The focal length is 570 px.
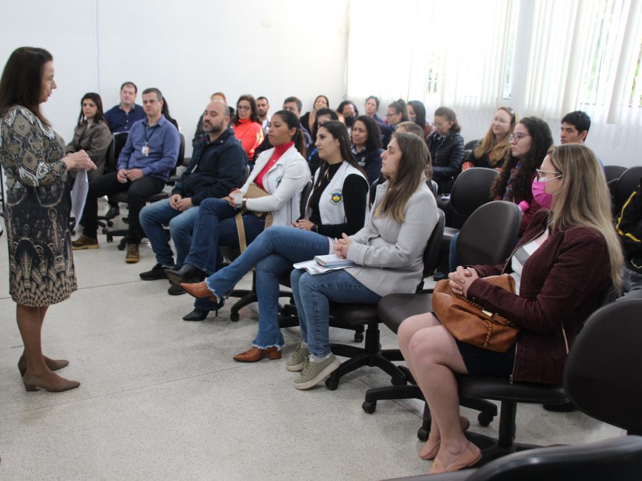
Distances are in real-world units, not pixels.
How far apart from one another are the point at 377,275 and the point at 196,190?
1.98 meters

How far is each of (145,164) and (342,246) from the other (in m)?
2.92

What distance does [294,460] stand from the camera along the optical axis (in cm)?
215

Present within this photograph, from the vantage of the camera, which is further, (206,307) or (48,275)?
(206,307)

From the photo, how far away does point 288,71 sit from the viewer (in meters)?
8.33

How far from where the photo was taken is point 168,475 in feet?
6.65

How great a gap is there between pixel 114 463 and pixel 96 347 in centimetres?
110

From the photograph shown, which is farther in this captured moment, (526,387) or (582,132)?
(582,132)

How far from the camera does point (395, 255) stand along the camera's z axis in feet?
8.36

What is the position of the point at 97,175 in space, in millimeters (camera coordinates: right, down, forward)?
(-2065, -599, 5258)

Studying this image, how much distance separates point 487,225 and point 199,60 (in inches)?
237

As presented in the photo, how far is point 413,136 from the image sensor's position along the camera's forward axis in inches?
104

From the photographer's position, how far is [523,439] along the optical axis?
2.36 metres

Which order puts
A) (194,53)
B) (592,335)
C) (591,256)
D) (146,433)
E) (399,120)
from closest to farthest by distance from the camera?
1. (592,335)
2. (591,256)
3. (146,433)
4. (399,120)
5. (194,53)

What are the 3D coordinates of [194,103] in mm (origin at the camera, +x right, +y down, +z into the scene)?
(-1705, -1846, 7674)

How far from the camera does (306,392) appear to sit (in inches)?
106

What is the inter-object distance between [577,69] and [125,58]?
16.9 feet

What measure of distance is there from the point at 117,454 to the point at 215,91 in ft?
21.0

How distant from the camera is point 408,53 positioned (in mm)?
7319

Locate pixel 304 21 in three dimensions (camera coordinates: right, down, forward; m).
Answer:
(-0.24, -3.17, 8.32)

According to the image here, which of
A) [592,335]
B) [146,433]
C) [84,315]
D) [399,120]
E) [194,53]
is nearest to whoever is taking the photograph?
[592,335]

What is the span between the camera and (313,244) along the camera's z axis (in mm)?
2943

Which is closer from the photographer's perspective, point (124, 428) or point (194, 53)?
point (124, 428)
